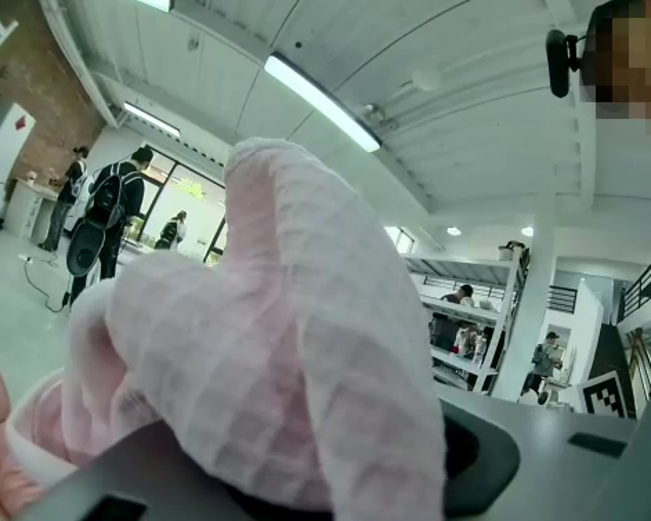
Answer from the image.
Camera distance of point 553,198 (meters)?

About 1.443 m from the camera.

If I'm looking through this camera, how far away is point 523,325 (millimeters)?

1350 mm.

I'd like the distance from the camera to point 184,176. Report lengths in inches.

Close to 188.2 in.

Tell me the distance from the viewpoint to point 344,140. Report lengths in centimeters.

I'd say 256.4 cm.

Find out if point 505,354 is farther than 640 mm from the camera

Yes.

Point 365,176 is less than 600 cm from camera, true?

Yes.

